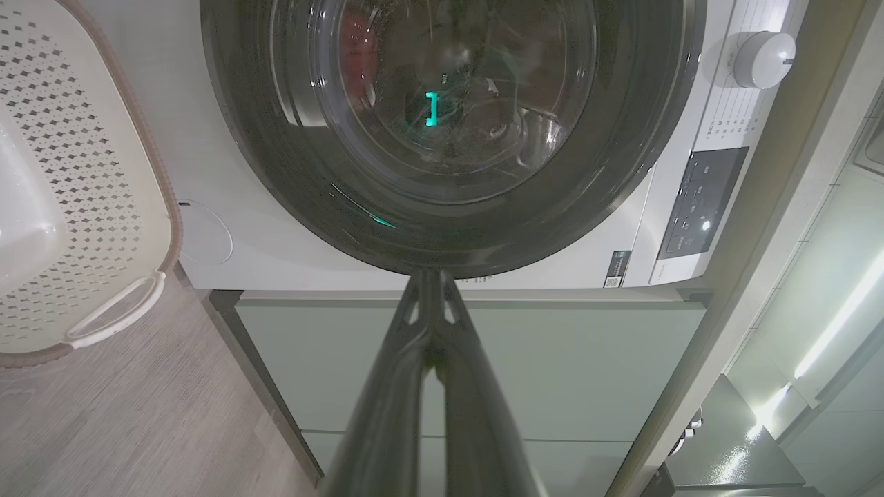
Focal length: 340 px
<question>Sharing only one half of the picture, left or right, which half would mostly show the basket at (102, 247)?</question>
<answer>left</answer>
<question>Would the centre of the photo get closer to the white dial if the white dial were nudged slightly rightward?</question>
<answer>no</answer>
